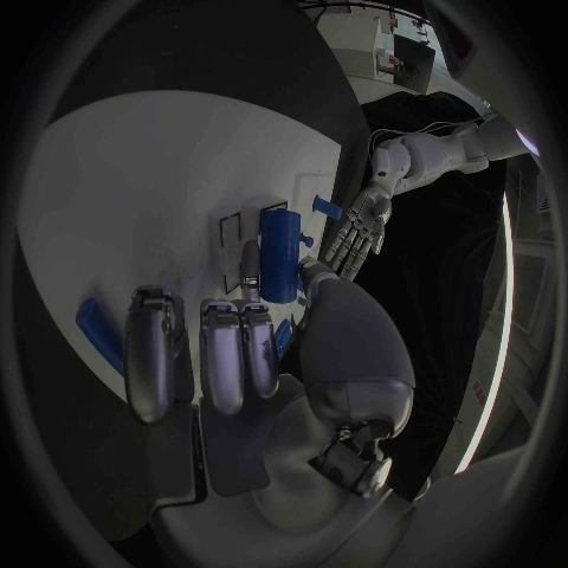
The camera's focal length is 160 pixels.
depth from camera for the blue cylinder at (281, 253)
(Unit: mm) ~117 millimeters
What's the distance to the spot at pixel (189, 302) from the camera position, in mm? ~113 millimeters
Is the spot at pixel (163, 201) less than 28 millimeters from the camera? No
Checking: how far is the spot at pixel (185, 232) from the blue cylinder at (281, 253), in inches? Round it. ~3 inches
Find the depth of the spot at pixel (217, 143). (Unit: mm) ~83 millimeters
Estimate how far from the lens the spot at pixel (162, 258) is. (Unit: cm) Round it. ~8 centimeters
